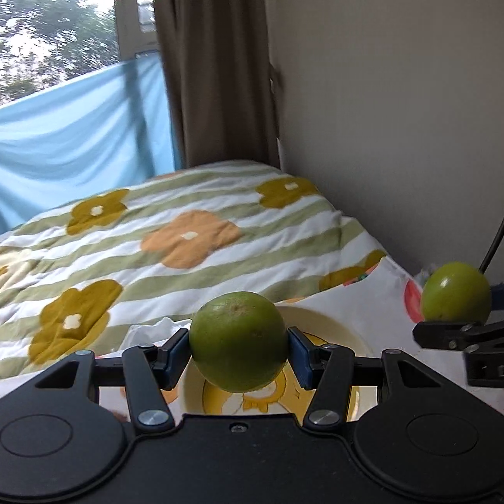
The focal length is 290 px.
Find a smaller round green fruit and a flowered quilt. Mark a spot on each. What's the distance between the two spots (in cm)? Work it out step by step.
Smaller round green fruit: pixel (238, 336), depth ≈ 12.2 cm
Flowered quilt: pixel (66, 282), depth ≈ 74.5 cm
Gap in the image plane ≈ 51.0 cm
Depth gap = 74.5 - 12.2 = 62.3 cm
Distance = √(gap in the image plane² + depth gap²) = √(51.0² + 62.3²) = 80.5 cm
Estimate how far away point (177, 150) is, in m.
1.388
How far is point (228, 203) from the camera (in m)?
0.987
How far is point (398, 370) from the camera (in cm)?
8.1
